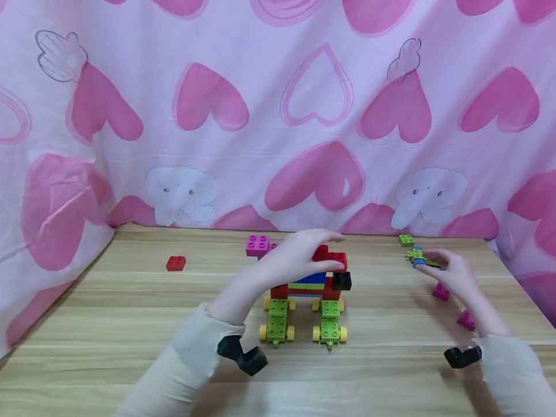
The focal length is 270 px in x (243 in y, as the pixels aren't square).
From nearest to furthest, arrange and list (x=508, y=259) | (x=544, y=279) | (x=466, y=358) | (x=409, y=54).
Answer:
(x=466, y=358)
(x=409, y=54)
(x=544, y=279)
(x=508, y=259)

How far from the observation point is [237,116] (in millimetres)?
558

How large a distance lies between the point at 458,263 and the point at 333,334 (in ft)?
0.862

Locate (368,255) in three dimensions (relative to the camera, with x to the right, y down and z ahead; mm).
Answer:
(228, 133, 660)

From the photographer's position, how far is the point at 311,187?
652 mm

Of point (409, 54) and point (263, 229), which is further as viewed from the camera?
point (263, 229)

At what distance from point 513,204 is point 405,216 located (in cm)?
27.1

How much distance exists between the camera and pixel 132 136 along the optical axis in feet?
1.974

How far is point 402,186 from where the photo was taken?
63.1cm

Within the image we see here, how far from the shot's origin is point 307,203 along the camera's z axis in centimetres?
68.0

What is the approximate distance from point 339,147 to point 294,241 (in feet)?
1.054

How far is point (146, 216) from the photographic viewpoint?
0.740 meters

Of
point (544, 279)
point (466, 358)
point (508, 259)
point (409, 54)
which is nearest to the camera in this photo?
point (466, 358)

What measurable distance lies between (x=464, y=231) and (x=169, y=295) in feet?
2.483

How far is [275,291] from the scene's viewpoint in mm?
496

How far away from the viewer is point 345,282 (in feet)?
1.528

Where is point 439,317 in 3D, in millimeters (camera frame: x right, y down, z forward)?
(332, 249, 518)

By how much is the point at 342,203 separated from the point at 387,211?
0.120 meters

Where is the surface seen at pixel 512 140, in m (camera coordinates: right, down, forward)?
(0.512, -0.167, 0.530)

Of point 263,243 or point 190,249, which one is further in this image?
point 190,249

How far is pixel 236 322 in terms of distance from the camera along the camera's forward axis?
0.345 meters

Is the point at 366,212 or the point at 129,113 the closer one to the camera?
the point at 129,113

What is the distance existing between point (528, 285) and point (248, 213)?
71.0cm
